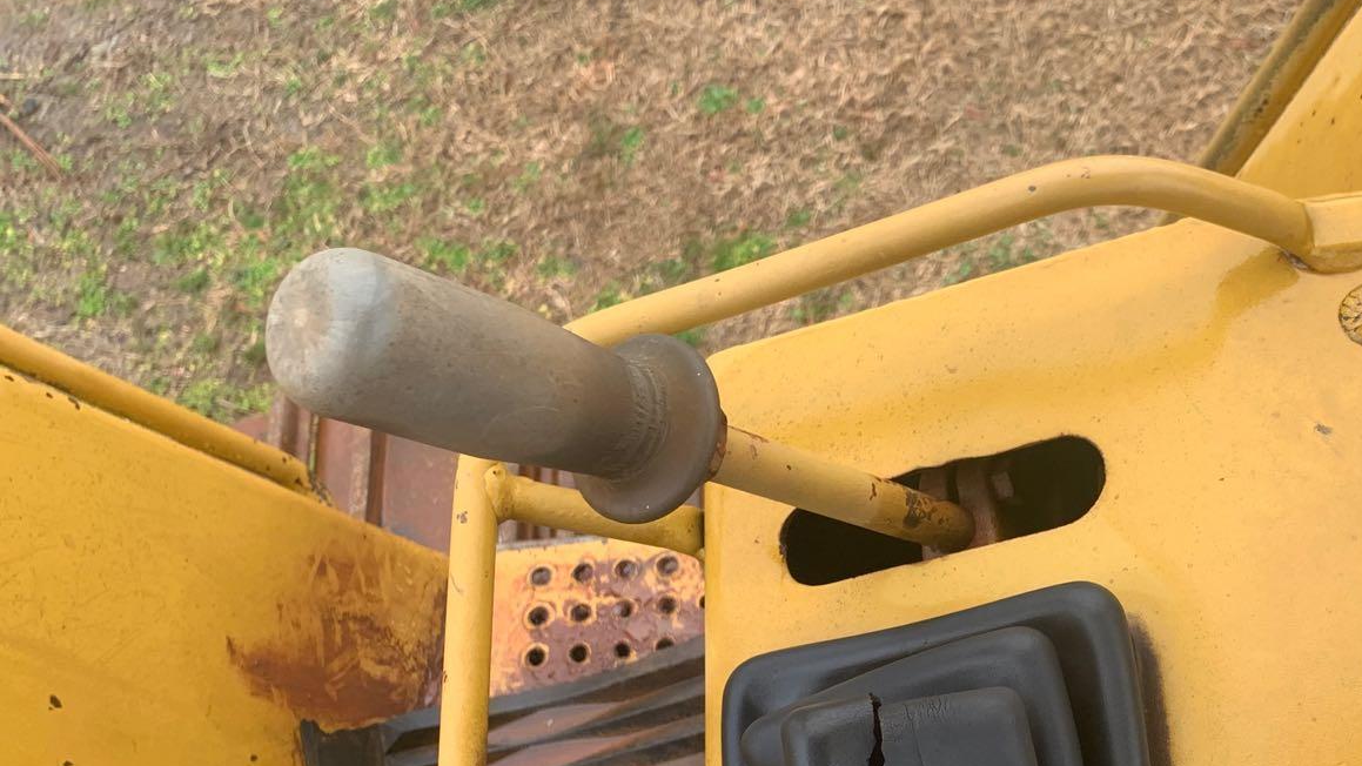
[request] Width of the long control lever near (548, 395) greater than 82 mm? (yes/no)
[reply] no
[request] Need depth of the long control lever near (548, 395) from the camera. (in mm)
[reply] Roughly 620 mm.
